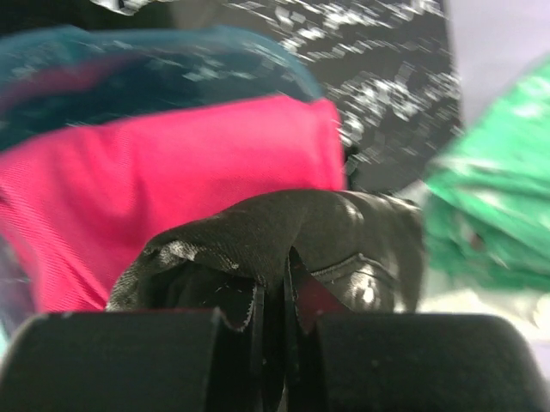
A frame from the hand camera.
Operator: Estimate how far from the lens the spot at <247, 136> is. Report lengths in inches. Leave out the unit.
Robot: 9.0
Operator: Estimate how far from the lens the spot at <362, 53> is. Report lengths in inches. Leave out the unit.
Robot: 17.1
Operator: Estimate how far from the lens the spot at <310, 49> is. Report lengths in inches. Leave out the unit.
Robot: 14.9
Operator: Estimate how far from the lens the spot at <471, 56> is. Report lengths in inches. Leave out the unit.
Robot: 22.9
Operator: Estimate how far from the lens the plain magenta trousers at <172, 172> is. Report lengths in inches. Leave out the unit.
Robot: 8.9
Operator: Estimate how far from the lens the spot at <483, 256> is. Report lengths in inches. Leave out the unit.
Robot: 13.7
